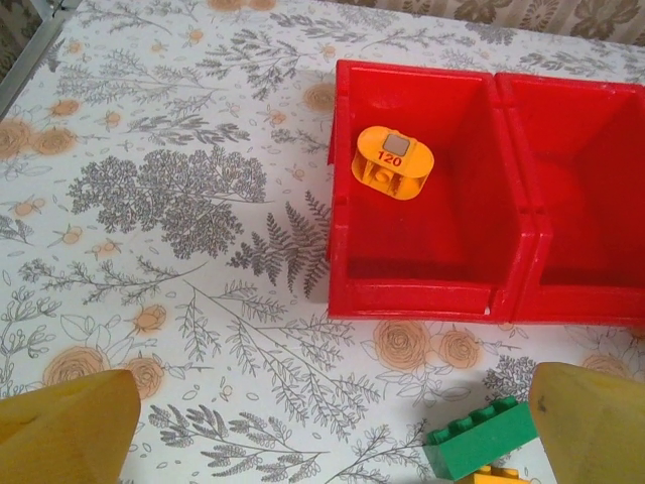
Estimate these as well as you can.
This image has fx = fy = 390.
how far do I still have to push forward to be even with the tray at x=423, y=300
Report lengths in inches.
5.5
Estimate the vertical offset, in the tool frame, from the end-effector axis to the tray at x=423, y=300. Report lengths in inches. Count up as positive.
-2.8
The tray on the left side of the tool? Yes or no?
no
